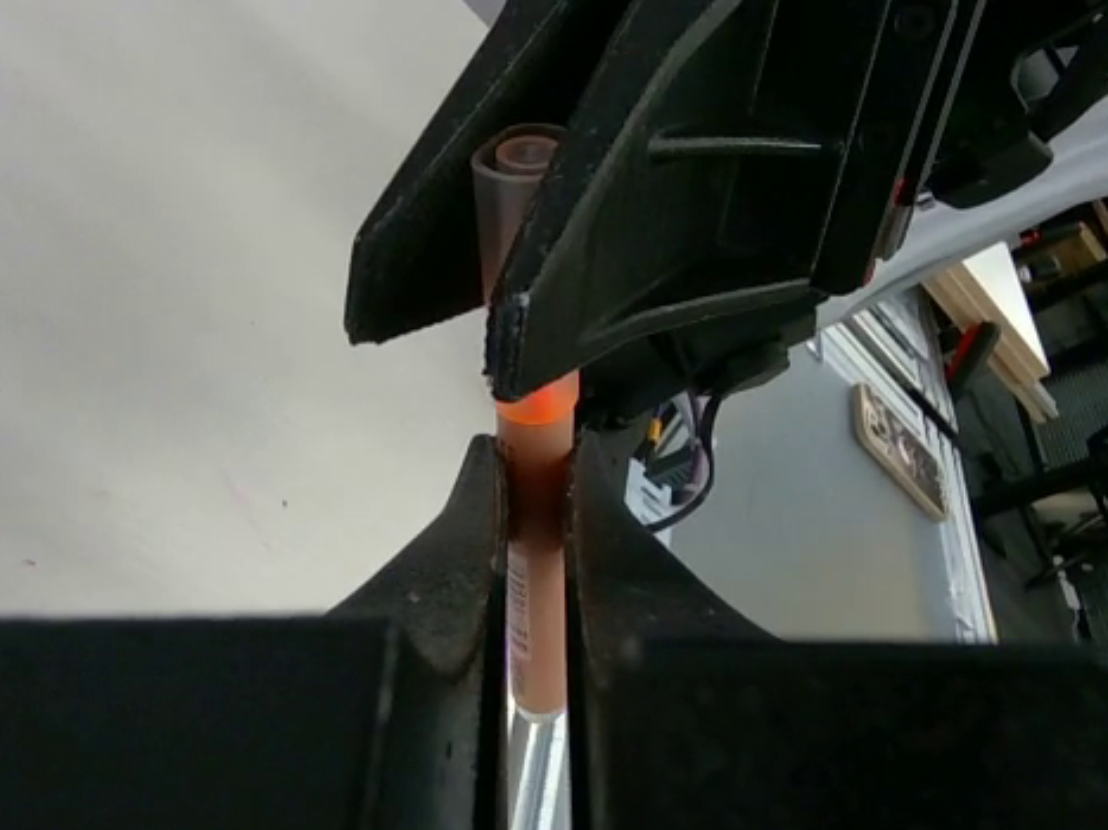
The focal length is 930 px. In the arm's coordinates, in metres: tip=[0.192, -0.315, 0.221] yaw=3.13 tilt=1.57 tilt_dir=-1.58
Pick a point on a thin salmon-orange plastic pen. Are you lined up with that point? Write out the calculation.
Thin salmon-orange plastic pen: pixel (537, 428)
Where the gripper would land if lowered straight down: (44, 747)
Gap right in the image ≈ -0.019 m (measured parallel to the ground, though from here the point appears right of the landing spot)
Gap up in the image ≈ -0.014 m (measured parallel to the ground, though from here the point appears above the landing spot)
Image right, in the arm's axes = (cos(yaw), sin(yaw)) = (cos(3.13), sin(3.13)) = (-1.000, 0.012)
Image up, in the arm's axes = (-sin(yaw), cos(yaw)) = (-0.012, -1.000)
Move = gap right · image right + gap up · image up = -0.019 · (-1.000, 0.012) + (-0.014) · (-0.012, -1.000) = (0.019, 0.014) m
Target = tip + move = (0.192, -0.315) + (0.019, 0.014) = (0.211, -0.301) m
Distance to move = √(0.019² + 0.014²) = 0.024 m
Lined up (within 0.02 m)? 0.024 ≥ 0.02, so no
